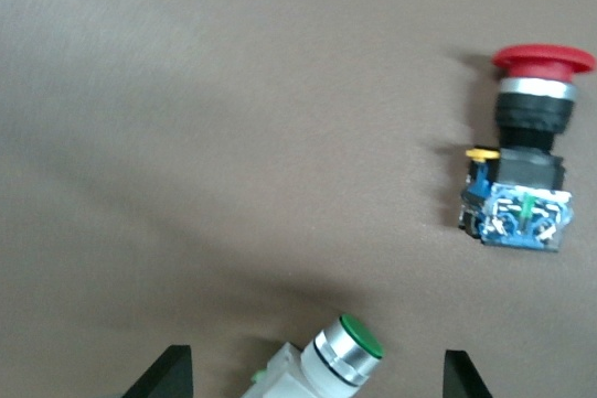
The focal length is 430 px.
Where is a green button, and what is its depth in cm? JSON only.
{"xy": [353, 326], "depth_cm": 17.7}
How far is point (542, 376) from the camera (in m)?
0.21
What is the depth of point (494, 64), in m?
0.17
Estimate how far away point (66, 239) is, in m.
0.18
